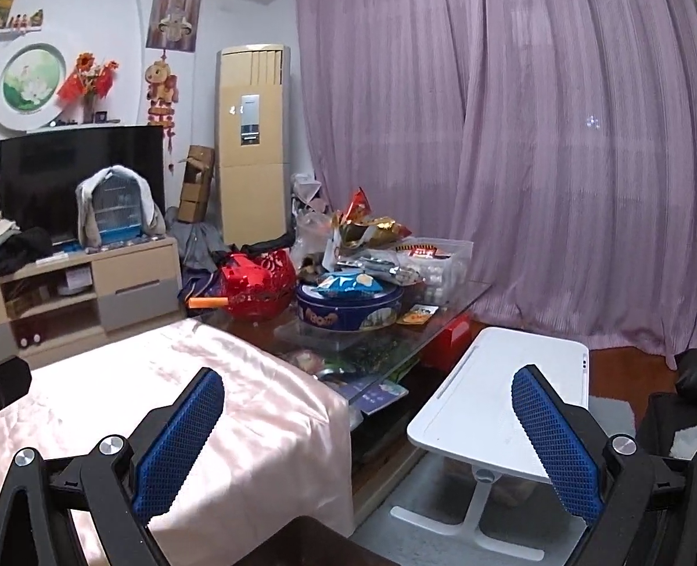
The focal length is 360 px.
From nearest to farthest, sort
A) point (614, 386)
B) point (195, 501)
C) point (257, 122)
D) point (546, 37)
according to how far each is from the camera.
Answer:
point (195, 501) → point (614, 386) → point (546, 37) → point (257, 122)

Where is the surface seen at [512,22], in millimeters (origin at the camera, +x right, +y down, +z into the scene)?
(805, -1304, 1295)

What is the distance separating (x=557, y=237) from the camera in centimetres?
144.8

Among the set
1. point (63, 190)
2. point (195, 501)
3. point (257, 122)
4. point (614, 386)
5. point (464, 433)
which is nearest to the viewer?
point (195, 501)

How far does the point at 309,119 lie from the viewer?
2276 millimetres

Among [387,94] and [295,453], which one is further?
[387,94]

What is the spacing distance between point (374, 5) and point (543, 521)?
2.571 meters

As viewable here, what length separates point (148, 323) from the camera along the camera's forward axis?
165.7 centimetres

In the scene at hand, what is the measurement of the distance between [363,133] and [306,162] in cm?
52.2

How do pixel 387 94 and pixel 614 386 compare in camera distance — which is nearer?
pixel 614 386

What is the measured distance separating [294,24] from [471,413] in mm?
2784

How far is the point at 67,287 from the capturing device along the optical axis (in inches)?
53.23

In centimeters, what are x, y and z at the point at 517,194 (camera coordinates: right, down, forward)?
(81.2, -42.5, 154.6)

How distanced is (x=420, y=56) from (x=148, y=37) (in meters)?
1.777

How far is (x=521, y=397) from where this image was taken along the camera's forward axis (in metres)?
0.105

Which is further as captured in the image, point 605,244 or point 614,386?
point 605,244

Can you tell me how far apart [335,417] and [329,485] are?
0.367 feet

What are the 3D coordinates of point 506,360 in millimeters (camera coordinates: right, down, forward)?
(405, 202, 842)

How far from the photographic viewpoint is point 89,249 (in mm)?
1431

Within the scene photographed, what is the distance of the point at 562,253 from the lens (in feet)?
4.759

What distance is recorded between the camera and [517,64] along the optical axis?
1361mm

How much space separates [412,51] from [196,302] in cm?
179.1

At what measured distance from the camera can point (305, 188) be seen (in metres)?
2.318
